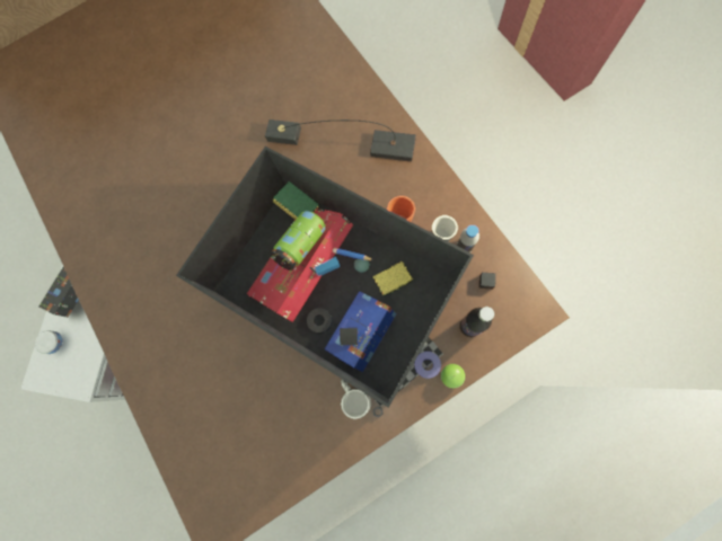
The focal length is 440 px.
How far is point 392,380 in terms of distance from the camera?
1.19m

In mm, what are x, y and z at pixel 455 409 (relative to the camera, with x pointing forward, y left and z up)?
(1867, -398, -589)

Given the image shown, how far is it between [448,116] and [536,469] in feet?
5.61

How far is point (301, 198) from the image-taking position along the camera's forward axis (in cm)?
120.6

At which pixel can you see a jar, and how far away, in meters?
(298, 240), 1.077 meters

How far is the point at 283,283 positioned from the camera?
1.15m

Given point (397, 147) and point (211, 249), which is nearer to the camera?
point (211, 249)

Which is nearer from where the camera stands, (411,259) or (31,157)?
(411,259)

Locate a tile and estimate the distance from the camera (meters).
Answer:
(348, 336), 1.126 meters

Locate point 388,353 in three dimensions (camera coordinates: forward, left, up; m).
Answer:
(1.205, -0.075, -0.226)

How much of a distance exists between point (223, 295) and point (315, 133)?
57.7 centimetres

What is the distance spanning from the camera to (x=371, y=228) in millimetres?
1270

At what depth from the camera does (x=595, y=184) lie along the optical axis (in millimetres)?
2061

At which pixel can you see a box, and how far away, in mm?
(368,327), 1143 mm

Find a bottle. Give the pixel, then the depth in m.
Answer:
(476, 321), 1.039 m

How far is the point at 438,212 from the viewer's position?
1.30 metres

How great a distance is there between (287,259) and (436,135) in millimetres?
1410

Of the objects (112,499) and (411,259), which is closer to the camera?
(411,259)

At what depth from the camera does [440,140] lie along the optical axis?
85.81 inches

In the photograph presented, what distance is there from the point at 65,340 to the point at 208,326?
0.76 metres

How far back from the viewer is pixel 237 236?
124.1 cm
